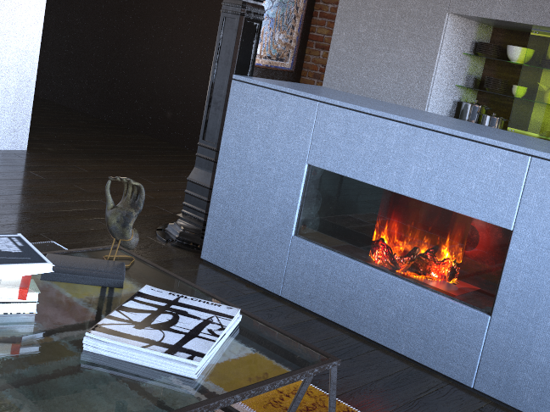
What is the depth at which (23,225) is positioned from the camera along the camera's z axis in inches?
135

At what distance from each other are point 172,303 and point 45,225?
6.68ft

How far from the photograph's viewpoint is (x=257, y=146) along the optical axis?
3.12m

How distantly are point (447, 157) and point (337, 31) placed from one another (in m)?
3.31

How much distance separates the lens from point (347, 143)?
282 cm

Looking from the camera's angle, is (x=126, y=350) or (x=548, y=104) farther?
(x=548, y=104)

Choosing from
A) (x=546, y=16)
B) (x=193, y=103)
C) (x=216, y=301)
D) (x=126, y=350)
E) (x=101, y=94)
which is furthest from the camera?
(x=101, y=94)

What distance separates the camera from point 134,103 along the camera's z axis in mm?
6629

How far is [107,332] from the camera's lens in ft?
4.63

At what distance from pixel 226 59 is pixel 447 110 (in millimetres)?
2431

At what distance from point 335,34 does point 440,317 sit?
351cm

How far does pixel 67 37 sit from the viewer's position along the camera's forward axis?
23.8 ft

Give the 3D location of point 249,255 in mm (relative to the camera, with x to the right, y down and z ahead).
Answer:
(-108, 208, 3179)

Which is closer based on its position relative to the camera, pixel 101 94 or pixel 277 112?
pixel 277 112

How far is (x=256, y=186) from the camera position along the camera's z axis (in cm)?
314

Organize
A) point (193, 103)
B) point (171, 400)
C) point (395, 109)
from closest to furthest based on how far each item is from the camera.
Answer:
point (171, 400), point (395, 109), point (193, 103)

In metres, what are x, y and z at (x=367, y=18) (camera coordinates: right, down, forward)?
(0.68, -1.38, 5.46)

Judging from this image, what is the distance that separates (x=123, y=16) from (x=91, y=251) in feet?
16.9

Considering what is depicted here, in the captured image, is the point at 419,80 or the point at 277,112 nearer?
the point at 277,112

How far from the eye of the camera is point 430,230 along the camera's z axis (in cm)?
262

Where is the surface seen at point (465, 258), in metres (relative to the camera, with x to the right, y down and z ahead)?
(0.65, 0.18, 2.54)

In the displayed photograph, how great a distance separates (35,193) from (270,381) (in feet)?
9.45

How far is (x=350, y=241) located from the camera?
9.36ft
